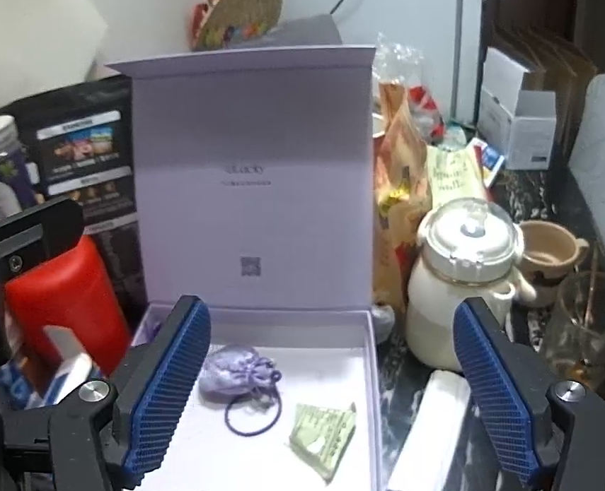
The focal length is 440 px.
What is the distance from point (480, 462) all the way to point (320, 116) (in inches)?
13.07

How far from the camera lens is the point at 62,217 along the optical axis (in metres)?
0.13

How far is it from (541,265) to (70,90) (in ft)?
1.66

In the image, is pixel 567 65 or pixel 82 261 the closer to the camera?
pixel 82 261

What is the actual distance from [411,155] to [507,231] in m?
0.10

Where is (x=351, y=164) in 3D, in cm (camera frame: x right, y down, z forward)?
(4.2, -7.0, 37.0)

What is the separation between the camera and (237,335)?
1.428ft

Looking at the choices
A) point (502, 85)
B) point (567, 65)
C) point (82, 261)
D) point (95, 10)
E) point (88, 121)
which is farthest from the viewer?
point (567, 65)

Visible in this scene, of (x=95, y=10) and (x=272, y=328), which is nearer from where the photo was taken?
(x=272, y=328)

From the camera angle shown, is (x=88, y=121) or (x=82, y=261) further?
(x=88, y=121)

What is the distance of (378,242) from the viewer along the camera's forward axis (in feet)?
1.30

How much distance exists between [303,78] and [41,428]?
34.1 cm

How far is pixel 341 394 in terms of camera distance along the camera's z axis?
1.291ft

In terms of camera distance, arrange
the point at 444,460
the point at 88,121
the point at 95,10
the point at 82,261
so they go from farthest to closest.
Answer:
the point at 95,10 > the point at 88,121 > the point at 82,261 > the point at 444,460

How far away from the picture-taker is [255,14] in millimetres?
633

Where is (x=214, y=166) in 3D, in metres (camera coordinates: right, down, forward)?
(-0.080, -0.070, 0.381)

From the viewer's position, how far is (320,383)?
0.41 meters

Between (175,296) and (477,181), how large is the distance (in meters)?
0.45

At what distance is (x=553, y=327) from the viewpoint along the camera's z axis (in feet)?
1.10

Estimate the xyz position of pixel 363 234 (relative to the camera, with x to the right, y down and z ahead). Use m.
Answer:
(0.054, -0.009, 0.386)

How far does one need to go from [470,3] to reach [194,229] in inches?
31.05

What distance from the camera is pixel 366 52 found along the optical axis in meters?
0.31

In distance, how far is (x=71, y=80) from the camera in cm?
49.7
